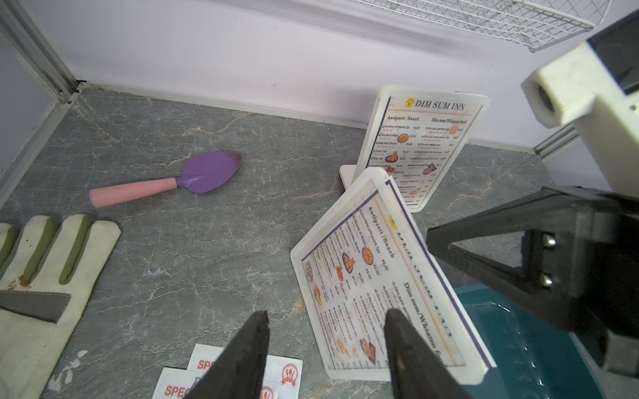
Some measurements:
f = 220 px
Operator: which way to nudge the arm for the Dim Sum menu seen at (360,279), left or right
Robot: Right.
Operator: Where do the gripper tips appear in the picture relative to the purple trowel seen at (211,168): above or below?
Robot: Below.
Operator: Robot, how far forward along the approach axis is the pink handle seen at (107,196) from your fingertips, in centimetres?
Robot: 22.2 cm.
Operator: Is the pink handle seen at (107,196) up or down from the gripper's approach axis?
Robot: Down.
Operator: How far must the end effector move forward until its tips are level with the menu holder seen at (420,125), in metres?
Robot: 0.262 m.
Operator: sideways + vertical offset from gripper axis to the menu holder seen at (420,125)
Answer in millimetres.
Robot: Right: 138 mm, up: 29 mm.
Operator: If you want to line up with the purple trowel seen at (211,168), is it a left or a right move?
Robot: Left.
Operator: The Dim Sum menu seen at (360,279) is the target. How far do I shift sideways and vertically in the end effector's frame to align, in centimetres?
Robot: Right: 4.0 cm, down: 8.9 cm.
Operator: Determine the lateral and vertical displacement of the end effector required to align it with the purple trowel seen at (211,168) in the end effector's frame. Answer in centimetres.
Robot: Left: 19.6 cm, down: 5.0 cm.
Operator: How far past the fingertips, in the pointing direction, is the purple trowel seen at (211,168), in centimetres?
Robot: 31.5 cm.
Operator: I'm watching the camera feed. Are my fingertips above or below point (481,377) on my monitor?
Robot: Above.
